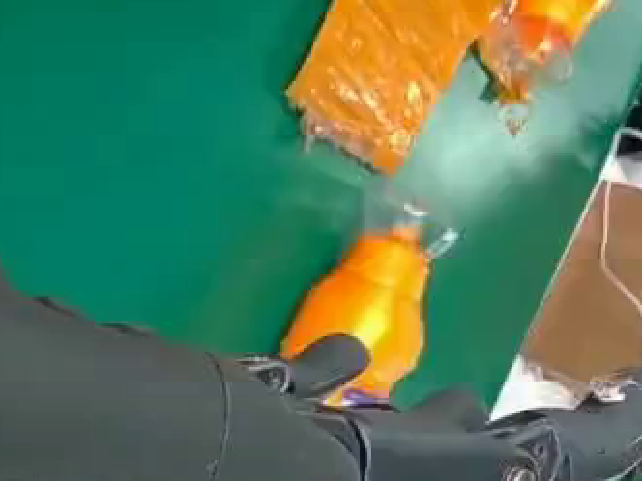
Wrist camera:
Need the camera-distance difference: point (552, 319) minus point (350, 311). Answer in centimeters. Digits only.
33.1
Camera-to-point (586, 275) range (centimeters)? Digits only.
81.3
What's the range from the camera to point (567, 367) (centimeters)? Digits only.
79.6
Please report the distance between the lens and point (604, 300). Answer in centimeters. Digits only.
79.6
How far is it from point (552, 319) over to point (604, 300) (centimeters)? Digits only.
5.6
